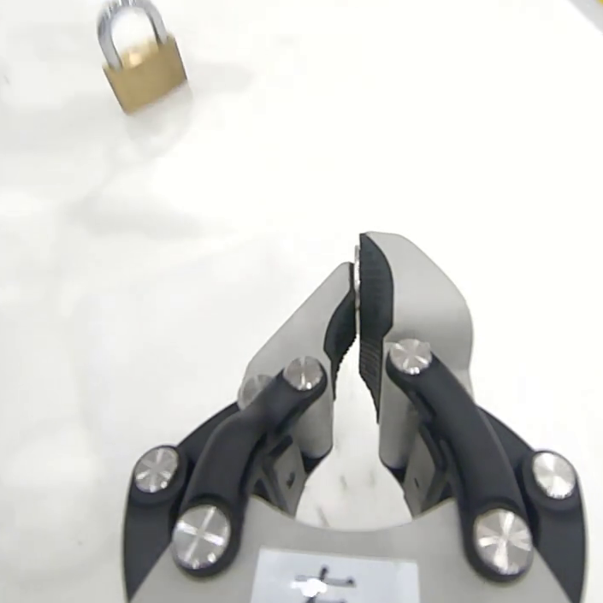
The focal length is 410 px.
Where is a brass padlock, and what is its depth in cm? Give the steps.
Pixel: (146, 72)
Edge pixels: (112, 1), (160, 97)
Apparent size = sqrt((160 - 112)^2 + (97 - 1)^2) = 107 px
Physical size: about 5.9 cm
Depth = focal length * physical size / apparent size = 410 * 5.9 / 107 = 22.6 cm
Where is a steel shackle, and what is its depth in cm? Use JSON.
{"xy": [127, 2], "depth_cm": 20.7}
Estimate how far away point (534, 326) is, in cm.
21.7
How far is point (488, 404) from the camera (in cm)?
19.6
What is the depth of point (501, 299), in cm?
22.2
